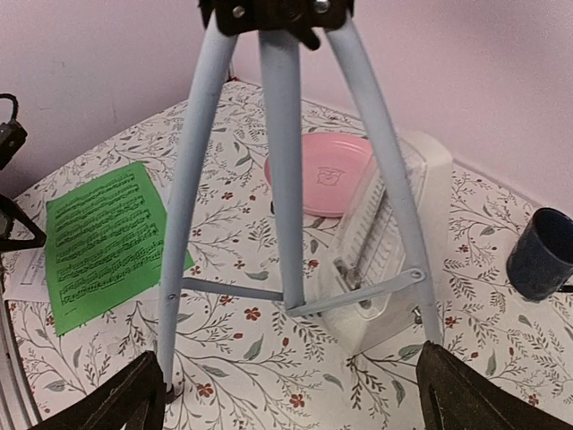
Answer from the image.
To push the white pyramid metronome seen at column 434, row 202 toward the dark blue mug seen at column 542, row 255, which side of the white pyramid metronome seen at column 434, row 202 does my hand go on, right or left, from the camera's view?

Left.

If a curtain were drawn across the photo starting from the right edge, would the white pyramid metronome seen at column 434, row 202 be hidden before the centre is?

Yes.

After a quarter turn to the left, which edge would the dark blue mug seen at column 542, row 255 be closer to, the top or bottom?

Top.

